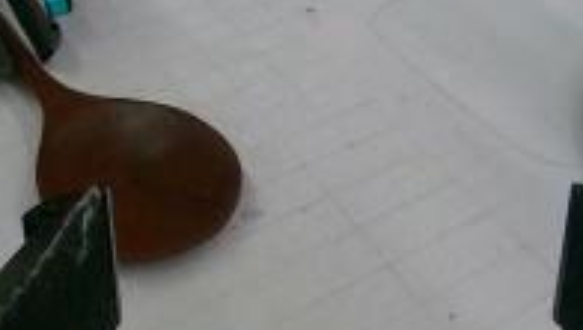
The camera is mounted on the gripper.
**How far is the spot at 174,40 from where the picture was taken? Write numbers in words.**
Thirty-four centimetres.

**Please tell me the depth of the spoon seen at 138,170 as seen from the camera. Write numbers in words.**
Twenty-five centimetres.

**Distance of the spot at 388,191 from camera < 40 centimetres?**
Yep.

**How far into the scene is the spot at 406,165, counting from the camera? Write numbers in words.**
Twenty-seven centimetres.

**Need depth of the spot at 40,316 from the camera. Write numbers in words.**
Seven centimetres.

**What's the distance to the spot at 483,266 from the camera position? Write numbers in words.**
Twenty-three centimetres.

**Estimate the distance that separates the spot at 174,40 and the spoon seen at 138,170. Write numbers in words.**
Eleven centimetres.

